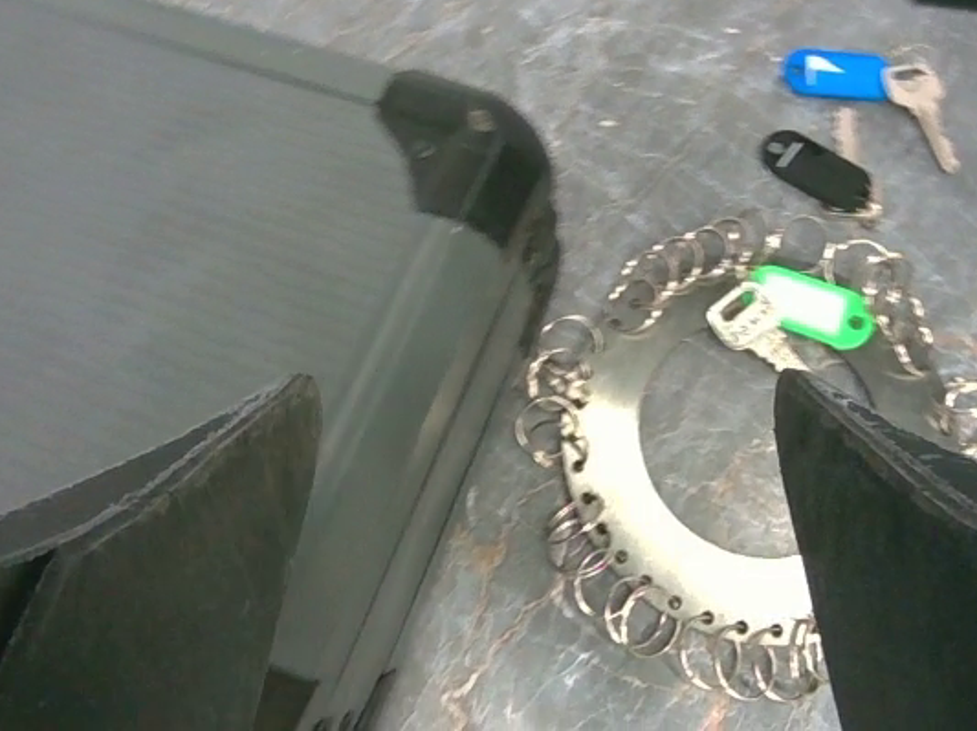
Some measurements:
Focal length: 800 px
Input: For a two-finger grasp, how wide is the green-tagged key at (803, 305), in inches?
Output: 0.9 in
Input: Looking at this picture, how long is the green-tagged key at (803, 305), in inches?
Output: 1.6 in
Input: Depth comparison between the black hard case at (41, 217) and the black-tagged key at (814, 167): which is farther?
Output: the black-tagged key
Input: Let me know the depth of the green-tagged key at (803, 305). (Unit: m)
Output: 0.296 m
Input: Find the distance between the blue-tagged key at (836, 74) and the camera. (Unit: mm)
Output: 333 mm
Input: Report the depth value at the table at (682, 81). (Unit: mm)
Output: 342 mm
